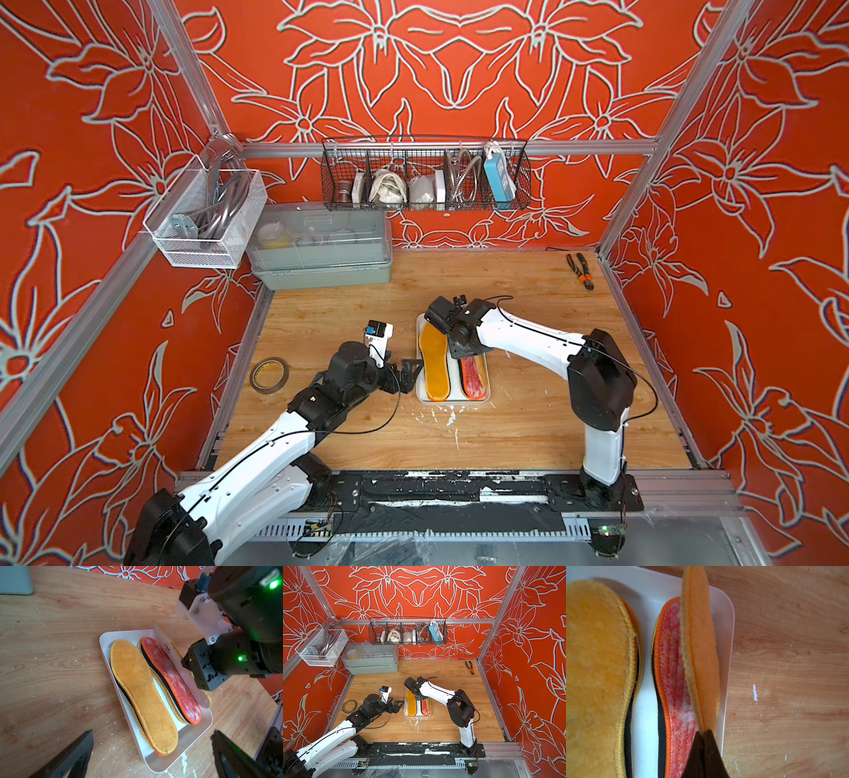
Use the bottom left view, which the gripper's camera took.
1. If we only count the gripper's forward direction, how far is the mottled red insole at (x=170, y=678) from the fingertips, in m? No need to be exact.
0.19
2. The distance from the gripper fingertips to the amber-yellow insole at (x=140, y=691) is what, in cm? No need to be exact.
14
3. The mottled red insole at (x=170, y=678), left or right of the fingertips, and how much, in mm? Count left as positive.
-49
